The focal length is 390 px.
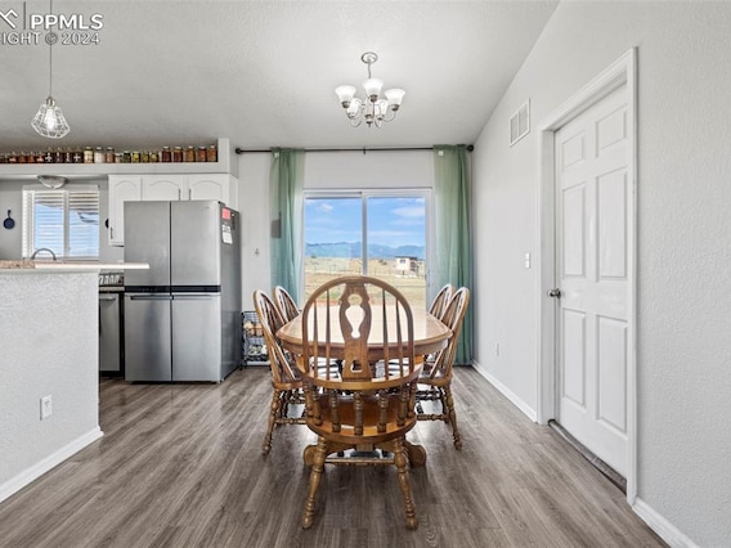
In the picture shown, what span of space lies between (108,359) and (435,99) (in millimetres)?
4142

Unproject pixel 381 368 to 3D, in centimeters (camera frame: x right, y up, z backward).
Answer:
(14, -82, -342)

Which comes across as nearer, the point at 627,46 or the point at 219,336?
the point at 627,46

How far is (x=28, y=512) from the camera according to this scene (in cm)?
167

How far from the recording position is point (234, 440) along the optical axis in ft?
7.94

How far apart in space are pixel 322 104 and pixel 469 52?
1.35 m

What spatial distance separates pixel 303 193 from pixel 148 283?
1874 millimetres

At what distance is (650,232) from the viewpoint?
1.68 m

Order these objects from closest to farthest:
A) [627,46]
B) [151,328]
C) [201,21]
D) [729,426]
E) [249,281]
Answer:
[729,426] → [627,46] → [201,21] → [151,328] → [249,281]

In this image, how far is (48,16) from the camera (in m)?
2.51

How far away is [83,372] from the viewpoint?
92.1 inches

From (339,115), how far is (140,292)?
2.59 m

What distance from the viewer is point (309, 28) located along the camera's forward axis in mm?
2657

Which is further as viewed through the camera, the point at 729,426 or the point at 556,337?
the point at 556,337

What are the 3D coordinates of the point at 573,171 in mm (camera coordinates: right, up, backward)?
(1295, 639, -2496)

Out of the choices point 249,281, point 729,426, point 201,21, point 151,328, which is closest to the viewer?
point 729,426

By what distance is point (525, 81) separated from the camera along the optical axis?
301cm

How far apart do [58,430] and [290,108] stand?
304 cm

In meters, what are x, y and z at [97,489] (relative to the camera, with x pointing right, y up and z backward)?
(-1.29, -1.04, -1.86)

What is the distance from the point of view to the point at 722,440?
1340mm

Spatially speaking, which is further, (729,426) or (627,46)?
(627,46)

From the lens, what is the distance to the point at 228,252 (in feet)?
13.3

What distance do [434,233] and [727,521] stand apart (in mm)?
3512
